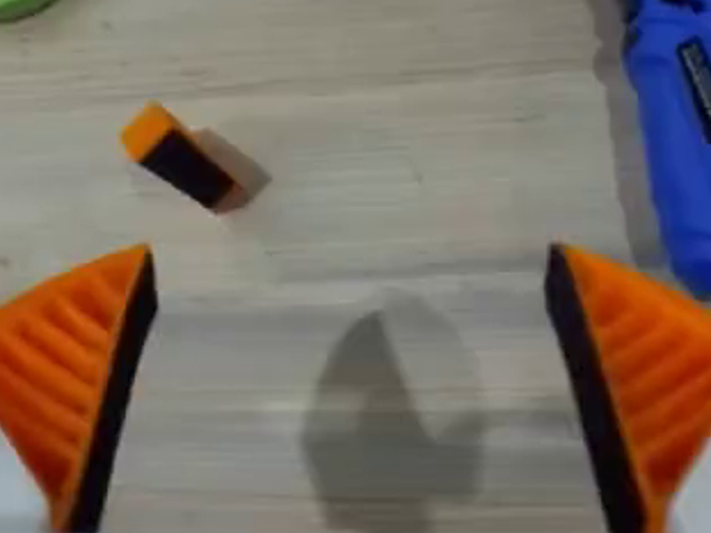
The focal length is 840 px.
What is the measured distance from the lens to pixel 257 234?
1.250 ft

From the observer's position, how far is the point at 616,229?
0.356 metres

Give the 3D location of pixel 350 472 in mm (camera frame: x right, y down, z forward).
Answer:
(-2, 87, 359)

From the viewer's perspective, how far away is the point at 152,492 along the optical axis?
14.62 inches

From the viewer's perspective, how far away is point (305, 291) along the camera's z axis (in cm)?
37.4

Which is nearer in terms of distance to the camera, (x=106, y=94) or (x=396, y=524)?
(x=396, y=524)

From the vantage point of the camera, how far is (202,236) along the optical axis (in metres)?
0.385

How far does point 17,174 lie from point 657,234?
29.9 cm

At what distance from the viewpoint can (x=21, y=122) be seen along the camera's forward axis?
1.341 ft

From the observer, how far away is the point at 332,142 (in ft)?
1.252

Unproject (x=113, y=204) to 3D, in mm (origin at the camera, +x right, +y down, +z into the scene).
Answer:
(-115, -30, 395)

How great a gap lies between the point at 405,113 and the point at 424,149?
0.064ft

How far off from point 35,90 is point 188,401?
175mm

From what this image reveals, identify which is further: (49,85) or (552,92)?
(49,85)

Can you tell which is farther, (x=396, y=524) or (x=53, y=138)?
(x=53, y=138)

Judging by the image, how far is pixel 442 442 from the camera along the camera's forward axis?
0.355 meters

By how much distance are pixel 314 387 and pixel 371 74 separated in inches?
5.70

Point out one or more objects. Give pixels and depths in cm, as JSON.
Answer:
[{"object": "screwdriver", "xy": [698, 44], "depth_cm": 32.0}]
